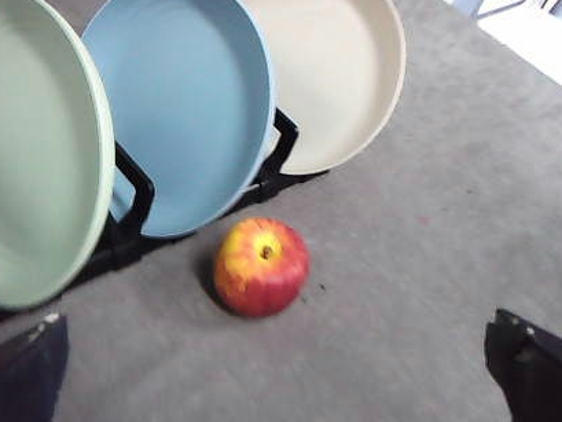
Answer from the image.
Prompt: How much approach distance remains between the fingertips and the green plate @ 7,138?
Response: Approximately 317 mm.

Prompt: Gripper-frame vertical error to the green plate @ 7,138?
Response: Down by 38 mm.

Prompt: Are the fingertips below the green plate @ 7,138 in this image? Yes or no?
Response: Yes.

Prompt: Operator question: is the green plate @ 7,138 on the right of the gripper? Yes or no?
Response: No.

